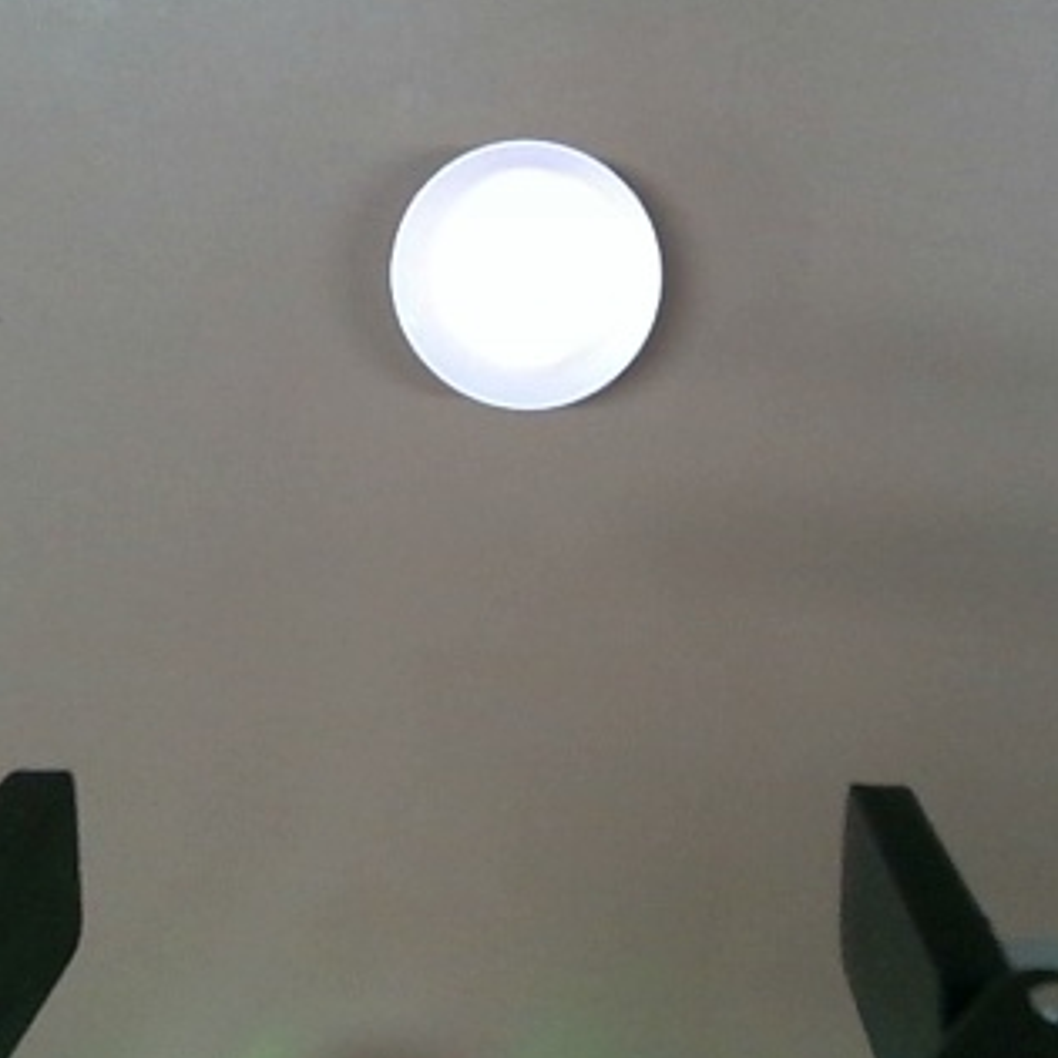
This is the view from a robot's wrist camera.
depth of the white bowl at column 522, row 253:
61.1 centimetres.
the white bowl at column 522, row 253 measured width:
12.2 centimetres.
